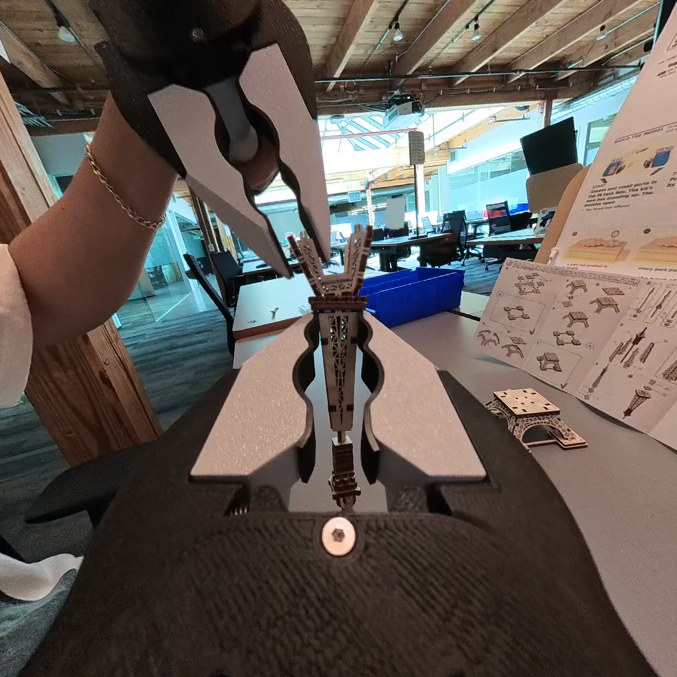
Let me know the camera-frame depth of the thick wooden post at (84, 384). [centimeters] About 72.5 centimeters
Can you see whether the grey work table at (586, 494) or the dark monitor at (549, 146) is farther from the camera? The dark monitor
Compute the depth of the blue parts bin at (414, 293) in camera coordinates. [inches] About 28.5 inches
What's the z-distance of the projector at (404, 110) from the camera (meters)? About 4.640 meters
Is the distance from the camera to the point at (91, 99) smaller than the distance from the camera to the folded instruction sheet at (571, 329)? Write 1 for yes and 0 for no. 0
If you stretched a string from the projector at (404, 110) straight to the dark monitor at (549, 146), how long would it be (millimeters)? About 4042 millimeters
